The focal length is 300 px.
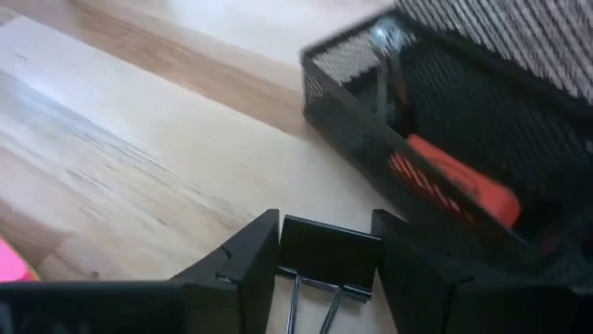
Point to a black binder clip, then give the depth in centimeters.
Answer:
[329,252], 9.9 centimeters

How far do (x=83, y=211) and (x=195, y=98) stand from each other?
7.8 centimetres

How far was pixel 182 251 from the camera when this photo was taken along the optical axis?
12.1cm

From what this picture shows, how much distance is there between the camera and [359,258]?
0.319 ft

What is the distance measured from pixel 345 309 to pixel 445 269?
0.174ft

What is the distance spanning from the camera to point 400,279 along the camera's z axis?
0.08 metres

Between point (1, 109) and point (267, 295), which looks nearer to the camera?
point (267, 295)

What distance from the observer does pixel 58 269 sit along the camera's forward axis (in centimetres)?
12.1

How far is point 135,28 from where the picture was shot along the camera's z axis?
0.693 ft

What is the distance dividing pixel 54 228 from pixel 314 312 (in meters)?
0.12

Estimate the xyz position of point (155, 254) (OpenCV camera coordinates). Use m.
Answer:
(-0.058, 0.035, 0.121)

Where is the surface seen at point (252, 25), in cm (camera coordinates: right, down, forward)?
(-3.1, -9.8, 20.4)

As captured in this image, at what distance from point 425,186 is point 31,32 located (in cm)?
28.4

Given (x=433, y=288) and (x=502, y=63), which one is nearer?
(x=433, y=288)

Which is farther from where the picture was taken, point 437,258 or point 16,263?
point 16,263

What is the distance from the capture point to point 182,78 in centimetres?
17.9

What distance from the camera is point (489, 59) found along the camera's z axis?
138mm

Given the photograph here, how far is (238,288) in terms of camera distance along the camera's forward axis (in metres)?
0.06
